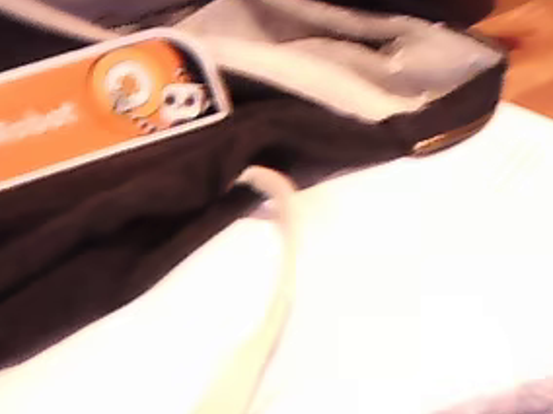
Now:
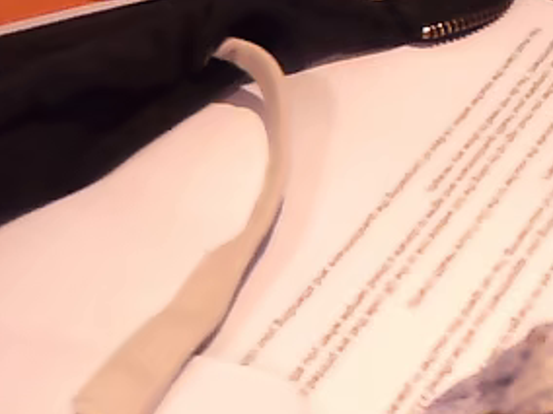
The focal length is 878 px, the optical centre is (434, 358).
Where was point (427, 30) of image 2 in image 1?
[420, 145]
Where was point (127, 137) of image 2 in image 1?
[165, 256]
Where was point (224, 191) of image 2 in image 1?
[249, 298]
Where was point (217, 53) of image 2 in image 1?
[239, 180]
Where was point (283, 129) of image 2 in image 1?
[296, 238]
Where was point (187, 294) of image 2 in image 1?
[220, 390]
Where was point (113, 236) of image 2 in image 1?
[156, 342]
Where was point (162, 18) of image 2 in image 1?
[192, 154]
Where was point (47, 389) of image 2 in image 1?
out of view
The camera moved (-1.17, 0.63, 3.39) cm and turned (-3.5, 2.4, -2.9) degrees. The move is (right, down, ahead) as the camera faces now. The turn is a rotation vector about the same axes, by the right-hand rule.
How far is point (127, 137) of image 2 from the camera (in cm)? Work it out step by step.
Match in image 1: (165, 256)
Lens distortion: small
With the camera's turn undone = (165, 256) rotated by (3.5, -2.4, 2.9) degrees = (128, 185)
Shift in y = 185 - 137 = 48 px
Pixels from centre = 185 - 358 = -173 px
Depth = (focal length * move down - pixels from centre * move ahead) / shift = (878 * 0.63 - (-173) * 3.39) / 48 = (553.14 - (-586.47)) / 48 = 1139.61 / 48 = 23.7 cm
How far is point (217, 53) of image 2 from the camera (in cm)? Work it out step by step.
Match in image 1: (239, 180)
Lens distortion: small
With the camera's turn undone = (239, 180) rotated by (3.5, -2.4, 2.9) degrees = (208, 110)
Shift in y = 110 - 53 = 57 px
Pixels from centre = 110 - 358 = -248 px
Depth = (focal length * move down - pixels from centre * move ahead) / shift = (878 * 0.63 - (-248) * 3.39) / 57 = (553.14 - (-840.72)) / 57 = 1393.86 / 57 = 24.5 cm
